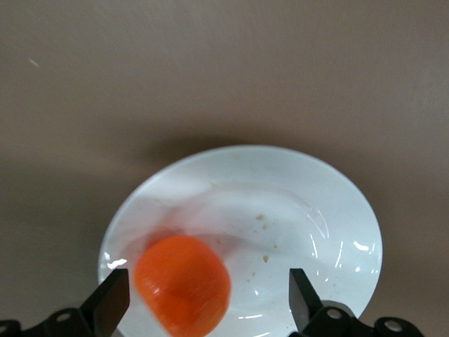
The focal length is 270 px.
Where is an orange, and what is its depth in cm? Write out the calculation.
Pixel: (182, 285)
Edges: (149, 309), (220, 257)
Span in the image = √((220 − 149)² + (309 − 257)²) = 88 px
Actual span ≈ 6.2 cm
Depth = focal length × actual span / span in the image = 270 × 6.2 / 88 = 19.0 cm
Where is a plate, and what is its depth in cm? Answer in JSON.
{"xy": [280, 189], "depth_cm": 21.8}
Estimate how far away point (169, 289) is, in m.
0.18
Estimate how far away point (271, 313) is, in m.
0.26
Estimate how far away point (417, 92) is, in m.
0.21
